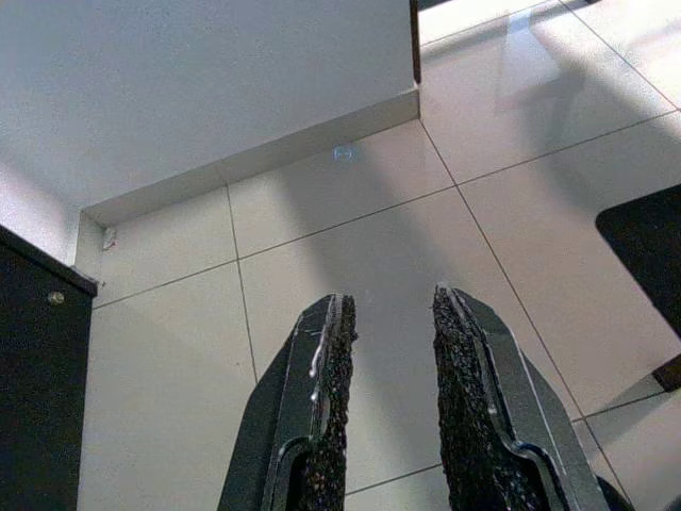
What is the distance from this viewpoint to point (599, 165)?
958mm

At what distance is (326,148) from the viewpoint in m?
1.143

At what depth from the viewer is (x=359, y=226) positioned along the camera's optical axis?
3.315 ft

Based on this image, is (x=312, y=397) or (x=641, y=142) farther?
(x=641, y=142)

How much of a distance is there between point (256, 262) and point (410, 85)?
1.890 ft

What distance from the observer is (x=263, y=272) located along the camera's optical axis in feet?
3.277

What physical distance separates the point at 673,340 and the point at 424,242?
1.611ft

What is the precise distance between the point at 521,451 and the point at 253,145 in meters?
1.082

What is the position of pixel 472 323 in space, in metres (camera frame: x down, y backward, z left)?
(0.014, -0.088, -0.027)

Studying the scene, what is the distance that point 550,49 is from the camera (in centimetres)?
117.2

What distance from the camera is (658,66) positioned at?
106.8 cm

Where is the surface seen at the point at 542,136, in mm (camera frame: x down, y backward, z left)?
(-280, -1032, -486)

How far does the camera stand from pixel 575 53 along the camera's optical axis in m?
1.145

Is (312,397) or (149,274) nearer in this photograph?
(312,397)

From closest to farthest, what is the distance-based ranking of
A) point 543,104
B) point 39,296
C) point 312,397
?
point 312,397 < point 39,296 < point 543,104

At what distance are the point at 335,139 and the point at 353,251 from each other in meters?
0.334

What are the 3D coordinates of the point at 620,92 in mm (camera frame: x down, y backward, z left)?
(-396, -1052, -691)

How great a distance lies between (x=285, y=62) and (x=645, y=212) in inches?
32.54

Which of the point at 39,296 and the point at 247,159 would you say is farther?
the point at 247,159

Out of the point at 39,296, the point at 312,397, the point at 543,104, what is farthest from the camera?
the point at 543,104

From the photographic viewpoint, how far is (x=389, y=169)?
3.521 feet

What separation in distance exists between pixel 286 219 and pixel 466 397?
100.0 centimetres

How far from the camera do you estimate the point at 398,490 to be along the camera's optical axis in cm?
75.0
